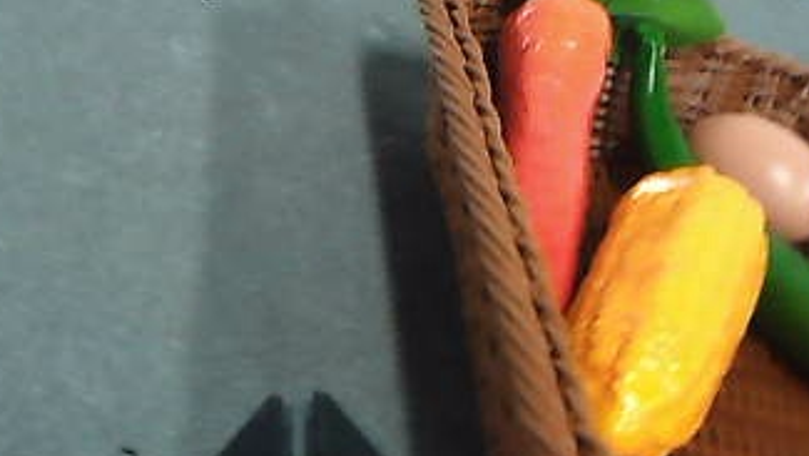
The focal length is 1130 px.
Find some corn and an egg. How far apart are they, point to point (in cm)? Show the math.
Corn: at (668, 305), depth: about 29.3 cm
Egg: at (765, 173), depth: about 41.5 cm
Gap across the image: about 8.1 cm
Depth gap = 41.5 - 29.3 = 12.2 cm
Distance = sqrt(gap across the image^2 + depth gap^2) = sqrt(8.1^2 + 12.2^2) = 14.6 cm
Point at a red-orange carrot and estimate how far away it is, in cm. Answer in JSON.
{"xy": [556, 115], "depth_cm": 37.0}
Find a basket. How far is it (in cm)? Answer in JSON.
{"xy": [531, 402], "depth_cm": 23.5}
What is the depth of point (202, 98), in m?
0.409
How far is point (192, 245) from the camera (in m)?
0.339
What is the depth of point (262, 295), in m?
0.331
